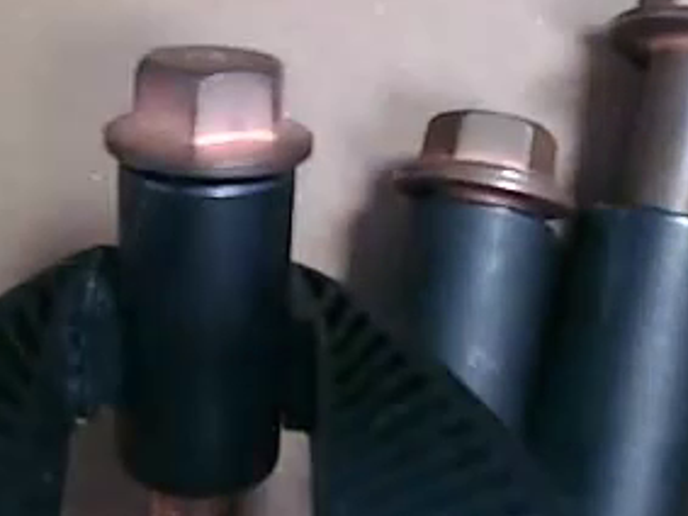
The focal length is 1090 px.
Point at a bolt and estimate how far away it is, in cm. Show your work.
Pixel: (487, 156)
Edges: (481, 200), (498, 114)
Size in pixels = √((498 - 481)² + (200 - 114)²) = 88 px
Physical size ≈ 1.0 cm
Depth = focal length × physical size / size in pixels = 1090 × 1.0 / 88 = 12.4 cm
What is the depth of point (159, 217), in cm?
11.5
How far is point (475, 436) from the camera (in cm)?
10.0
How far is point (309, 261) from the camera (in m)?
0.14
